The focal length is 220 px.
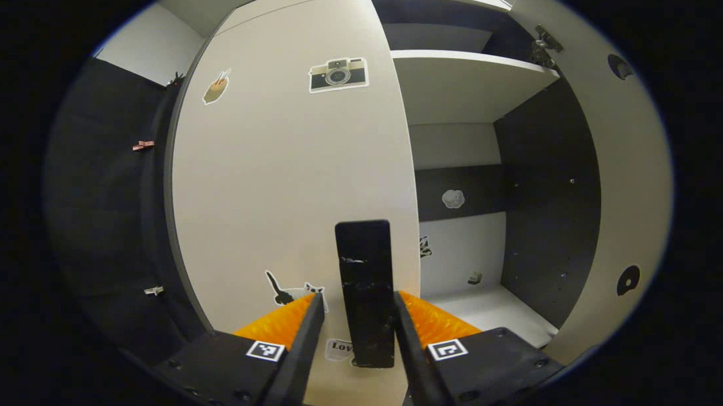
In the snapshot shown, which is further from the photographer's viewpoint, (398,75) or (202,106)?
(398,75)

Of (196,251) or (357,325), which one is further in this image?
(196,251)

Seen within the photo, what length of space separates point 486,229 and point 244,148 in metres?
0.482

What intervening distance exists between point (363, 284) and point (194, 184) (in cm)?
19.5

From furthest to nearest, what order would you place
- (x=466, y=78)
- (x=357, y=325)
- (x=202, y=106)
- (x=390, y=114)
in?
1. (x=466, y=78)
2. (x=202, y=106)
3. (x=390, y=114)
4. (x=357, y=325)

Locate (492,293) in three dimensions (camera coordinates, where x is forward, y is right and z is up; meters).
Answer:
(0.395, 0.309, -0.248)

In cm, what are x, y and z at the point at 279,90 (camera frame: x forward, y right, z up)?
(15.5, -7.3, 11.3)

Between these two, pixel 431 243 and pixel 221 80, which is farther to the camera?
pixel 431 243

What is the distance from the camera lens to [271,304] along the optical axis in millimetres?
169

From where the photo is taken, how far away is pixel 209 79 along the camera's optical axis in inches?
6.47

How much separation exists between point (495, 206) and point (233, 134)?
49.7 centimetres

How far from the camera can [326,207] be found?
0.511 ft

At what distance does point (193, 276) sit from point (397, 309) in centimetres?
23.1

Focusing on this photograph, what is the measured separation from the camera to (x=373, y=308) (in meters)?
0.118

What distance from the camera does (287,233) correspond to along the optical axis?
16.1 centimetres

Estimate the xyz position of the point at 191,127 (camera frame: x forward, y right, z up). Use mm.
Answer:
(168, -191, 94)

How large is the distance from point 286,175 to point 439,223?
1.198ft

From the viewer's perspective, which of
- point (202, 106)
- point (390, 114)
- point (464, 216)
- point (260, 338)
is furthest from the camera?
point (464, 216)

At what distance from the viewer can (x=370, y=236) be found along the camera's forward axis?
11.6cm

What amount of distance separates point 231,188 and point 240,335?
0.139 m

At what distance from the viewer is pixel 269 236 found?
0.535ft

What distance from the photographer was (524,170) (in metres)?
0.310

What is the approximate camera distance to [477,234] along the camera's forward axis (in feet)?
1.402
